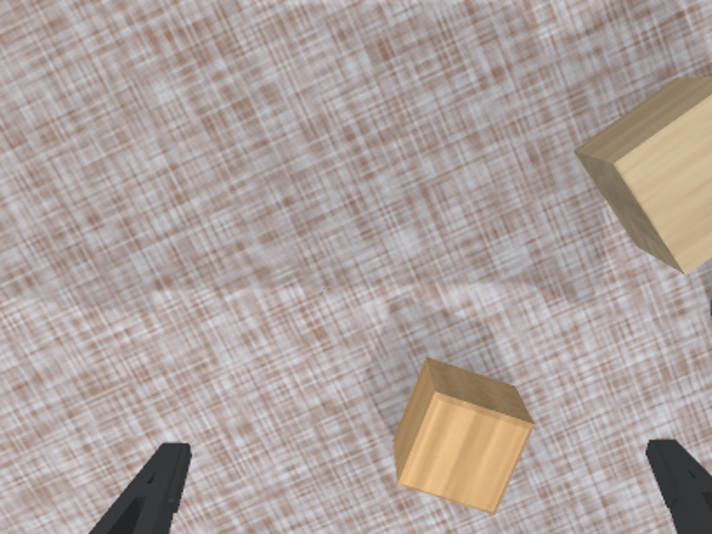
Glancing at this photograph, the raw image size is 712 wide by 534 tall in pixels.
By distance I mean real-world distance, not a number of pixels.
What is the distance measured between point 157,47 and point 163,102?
12mm

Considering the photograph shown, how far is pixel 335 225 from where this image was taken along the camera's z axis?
0.185 m

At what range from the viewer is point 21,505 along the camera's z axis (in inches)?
8.02

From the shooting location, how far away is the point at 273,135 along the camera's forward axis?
180 millimetres

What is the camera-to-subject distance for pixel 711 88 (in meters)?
0.152

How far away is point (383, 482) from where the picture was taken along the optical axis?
202mm

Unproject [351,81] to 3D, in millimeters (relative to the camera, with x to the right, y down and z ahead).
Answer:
(-1, -44, 177)

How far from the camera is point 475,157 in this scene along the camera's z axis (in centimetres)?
18.1

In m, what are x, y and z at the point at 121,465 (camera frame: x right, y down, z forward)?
(-0.062, 0.052, 0.201)

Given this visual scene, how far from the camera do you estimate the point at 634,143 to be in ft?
0.506

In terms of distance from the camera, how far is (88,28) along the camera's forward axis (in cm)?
17.4

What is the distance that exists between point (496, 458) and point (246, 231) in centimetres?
8.1
